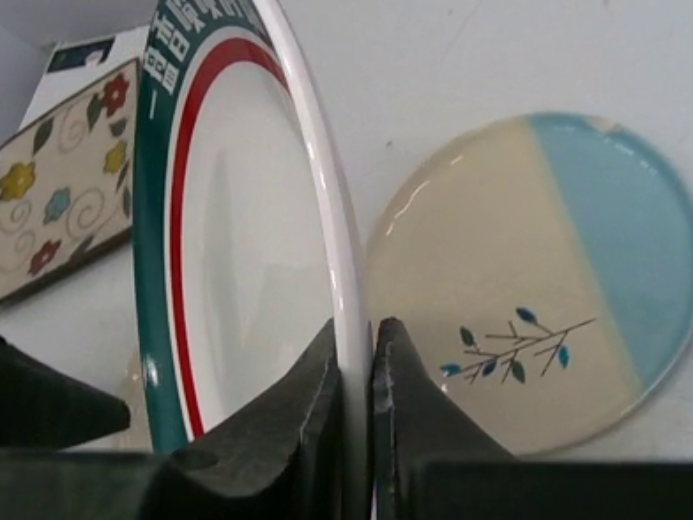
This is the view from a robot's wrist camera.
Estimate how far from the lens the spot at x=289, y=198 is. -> 19.8 centimetres, roughly.
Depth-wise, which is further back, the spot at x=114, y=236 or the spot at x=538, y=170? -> The spot at x=114, y=236 is further.
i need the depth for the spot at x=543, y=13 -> The spot at x=543, y=13 sits about 47.0 centimetres away.
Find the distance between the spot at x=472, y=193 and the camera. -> Looks like 43.2 centimetres.
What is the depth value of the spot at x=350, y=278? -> Approximately 12.1 centimetres.
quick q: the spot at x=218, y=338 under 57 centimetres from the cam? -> Yes
